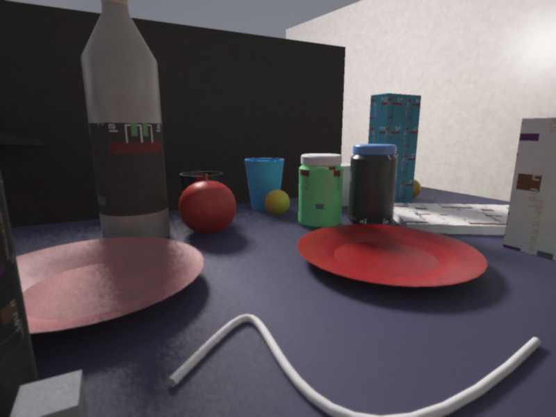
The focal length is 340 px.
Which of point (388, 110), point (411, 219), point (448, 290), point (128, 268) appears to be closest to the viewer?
point (448, 290)

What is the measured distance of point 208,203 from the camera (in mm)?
458

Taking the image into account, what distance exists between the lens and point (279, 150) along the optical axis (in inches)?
43.03

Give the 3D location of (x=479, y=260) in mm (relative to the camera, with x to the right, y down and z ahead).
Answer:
(207, 54, 353)

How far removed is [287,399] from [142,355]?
10.3cm

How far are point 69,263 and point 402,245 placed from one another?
1.264 feet

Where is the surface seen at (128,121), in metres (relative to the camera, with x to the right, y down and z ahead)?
(-0.180, -0.105, 0.413)

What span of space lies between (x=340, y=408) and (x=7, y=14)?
38.07 inches

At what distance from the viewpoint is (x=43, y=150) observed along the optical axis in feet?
2.637

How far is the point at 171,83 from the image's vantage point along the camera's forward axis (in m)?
0.905

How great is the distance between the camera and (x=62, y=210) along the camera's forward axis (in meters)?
0.845

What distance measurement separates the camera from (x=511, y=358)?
21.6 cm

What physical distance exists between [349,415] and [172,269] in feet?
0.747

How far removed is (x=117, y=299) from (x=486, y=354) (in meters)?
0.287

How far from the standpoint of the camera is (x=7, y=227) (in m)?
0.173

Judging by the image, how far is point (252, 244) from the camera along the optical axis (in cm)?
45.1

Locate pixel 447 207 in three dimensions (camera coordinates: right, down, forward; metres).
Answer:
(0.298, -0.002, 0.603)

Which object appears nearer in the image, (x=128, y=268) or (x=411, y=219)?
(x=128, y=268)

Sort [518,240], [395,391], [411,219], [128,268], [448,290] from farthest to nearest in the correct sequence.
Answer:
[411,219], [518,240], [128,268], [448,290], [395,391]

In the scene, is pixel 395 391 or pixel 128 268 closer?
pixel 395 391

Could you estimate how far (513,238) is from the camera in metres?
0.427

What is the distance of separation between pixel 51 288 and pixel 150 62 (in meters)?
0.281
